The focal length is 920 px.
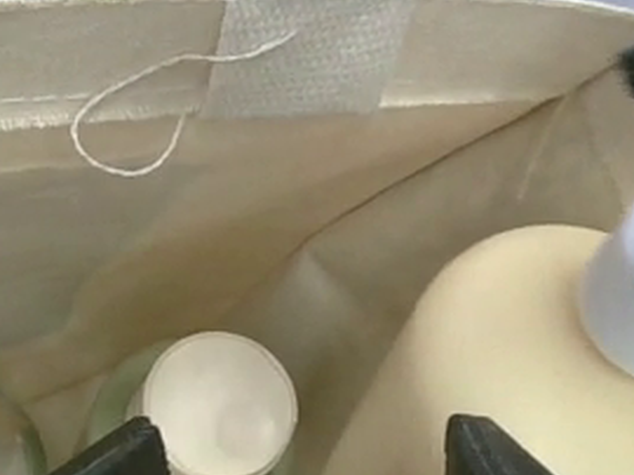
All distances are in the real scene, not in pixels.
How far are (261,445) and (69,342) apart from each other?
0.292 feet

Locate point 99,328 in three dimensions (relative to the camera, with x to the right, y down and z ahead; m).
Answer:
(-0.075, 0.031, 0.319)

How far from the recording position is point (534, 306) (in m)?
0.18

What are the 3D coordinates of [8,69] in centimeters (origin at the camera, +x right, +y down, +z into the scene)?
(-5.3, -2.9, 16.4)

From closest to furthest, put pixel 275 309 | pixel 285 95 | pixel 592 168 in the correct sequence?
pixel 285 95 < pixel 592 168 < pixel 275 309

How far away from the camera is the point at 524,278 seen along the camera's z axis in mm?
184

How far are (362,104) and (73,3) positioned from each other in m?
0.07

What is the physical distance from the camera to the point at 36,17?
0.15 metres

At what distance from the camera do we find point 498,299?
7.17 inches

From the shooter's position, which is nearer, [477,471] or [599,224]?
[477,471]

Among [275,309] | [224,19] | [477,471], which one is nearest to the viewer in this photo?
[477,471]

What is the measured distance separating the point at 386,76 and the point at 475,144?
0.05 metres

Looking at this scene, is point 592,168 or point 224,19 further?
point 592,168

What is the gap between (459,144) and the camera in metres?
0.24

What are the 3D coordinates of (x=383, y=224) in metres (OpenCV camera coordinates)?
(0.020, -0.003, 0.272)

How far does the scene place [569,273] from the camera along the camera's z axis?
18.2 cm

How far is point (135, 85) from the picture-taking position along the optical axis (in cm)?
18.0

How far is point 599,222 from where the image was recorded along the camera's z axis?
0.708ft

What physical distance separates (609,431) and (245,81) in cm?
9.6

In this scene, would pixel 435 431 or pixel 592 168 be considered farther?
pixel 592 168

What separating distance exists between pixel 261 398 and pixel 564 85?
0.13 m

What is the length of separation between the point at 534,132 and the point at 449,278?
0.05 metres

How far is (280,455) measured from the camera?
10.76 inches
